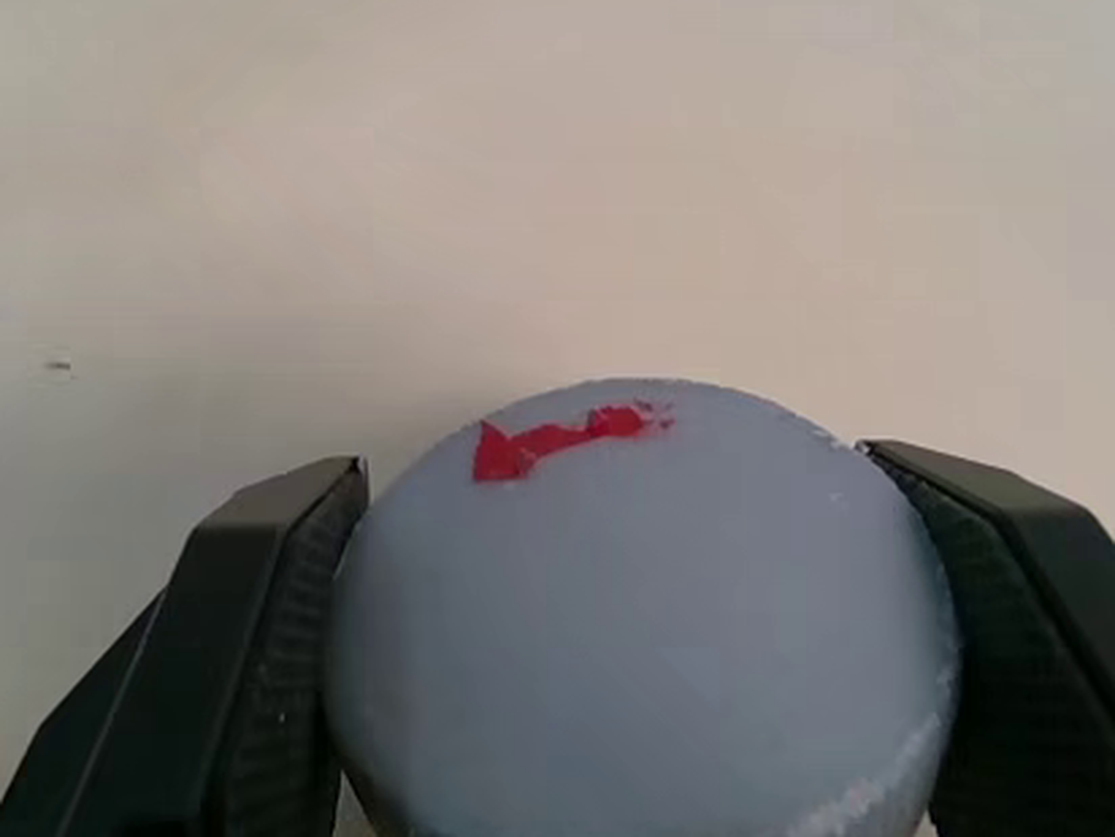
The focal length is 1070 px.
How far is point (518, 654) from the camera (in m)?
0.07
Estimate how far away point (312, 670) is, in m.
0.08
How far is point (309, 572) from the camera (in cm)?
7.8
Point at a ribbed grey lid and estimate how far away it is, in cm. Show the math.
Pixel: (640, 689)
Opposite edges: (332, 646), (952, 694)
Apparent size = √((952 − 332)² + (694 − 646)²) = 622 px
Actual size ≈ 4.4 cm
Depth = focal length × actual size ÷ apparent size = 1070 × 4.4 ÷ 622 = 7.6 cm
